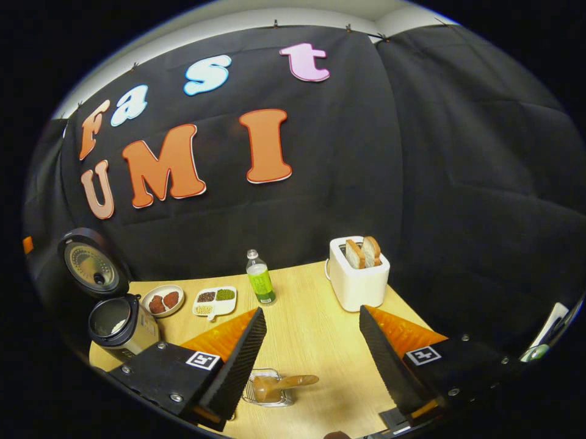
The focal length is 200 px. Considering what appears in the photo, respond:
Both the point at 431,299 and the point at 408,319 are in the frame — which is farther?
the point at 431,299

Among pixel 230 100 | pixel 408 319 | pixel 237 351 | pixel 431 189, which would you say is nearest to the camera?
pixel 237 351

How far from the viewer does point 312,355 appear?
1.137 ft

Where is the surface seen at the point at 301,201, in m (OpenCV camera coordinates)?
(0.033, -0.078, 0.749)

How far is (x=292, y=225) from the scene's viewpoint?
0.778m

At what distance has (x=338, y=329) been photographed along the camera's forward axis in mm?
416

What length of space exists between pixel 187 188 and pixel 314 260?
24.77 inches

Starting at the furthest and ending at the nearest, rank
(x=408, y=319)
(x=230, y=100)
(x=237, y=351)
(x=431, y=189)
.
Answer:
1. (x=431, y=189)
2. (x=230, y=100)
3. (x=408, y=319)
4. (x=237, y=351)

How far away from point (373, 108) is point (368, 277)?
0.735 meters

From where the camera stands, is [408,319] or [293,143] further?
[293,143]

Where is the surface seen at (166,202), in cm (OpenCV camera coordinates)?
(-51.0, -8.2, 66.9)

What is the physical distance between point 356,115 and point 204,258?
918 millimetres

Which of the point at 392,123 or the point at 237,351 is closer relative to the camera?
the point at 237,351

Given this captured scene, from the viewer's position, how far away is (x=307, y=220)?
779 mm

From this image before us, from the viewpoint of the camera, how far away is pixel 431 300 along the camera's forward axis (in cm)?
67.1

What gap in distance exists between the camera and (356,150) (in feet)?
2.303

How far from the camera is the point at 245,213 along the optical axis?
0.736 m

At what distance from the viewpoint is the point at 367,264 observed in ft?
1.509

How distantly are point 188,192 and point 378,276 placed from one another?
28.01 inches

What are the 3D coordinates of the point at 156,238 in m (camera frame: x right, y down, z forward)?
(-0.612, 0.088, 0.715)

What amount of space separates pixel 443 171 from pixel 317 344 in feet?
2.517

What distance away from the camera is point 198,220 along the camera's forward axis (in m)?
0.716

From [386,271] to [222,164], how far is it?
653mm
